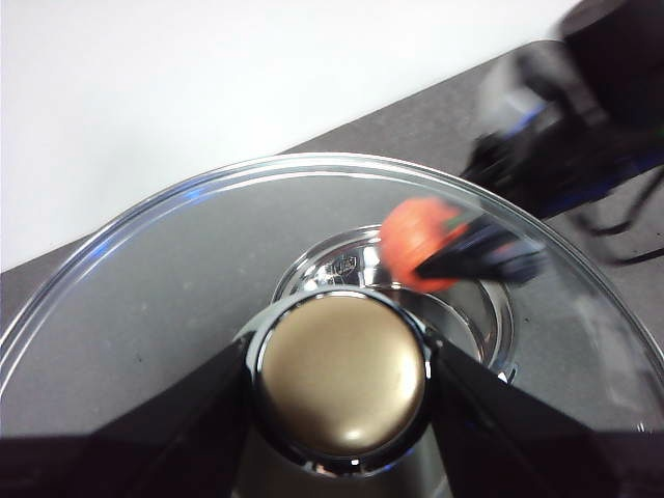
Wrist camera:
Q: Camera distance of the spot at (x=185, y=30)? Give it in cm. Just the number.
A: 66.1
Q: Could you tell me how far apart the spot at (x=178, y=473) and the spot at (x=360, y=339) really are? Give it in cm. Just the number.
A: 4.7
Q: Say the depth of the spot at (x=573, y=185). Give it in cm. Just the number.
A: 28.5
Q: what is distance of the spot at (x=178, y=473) to the camera
Give it in cm. Just the number.
A: 8.4
Q: What's the distance to the spot at (x=360, y=339) from the camera position? Give it in cm. Just the number.
A: 11.2
Q: Could you estimate how far the spot at (x=326, y=376) is from the camera? Give it in cm. Just the number.
A: 10.7
Q: At what distance from the camera does the spot at (x=544, y=259) appear? Give it in cm. Just the number.
A: 20.9
Q: How much distance lies between the spot at (x=544, y=259) and the spot at (x=544, y=368), point to point? Give it in cm. Just the number.
A: 33.2
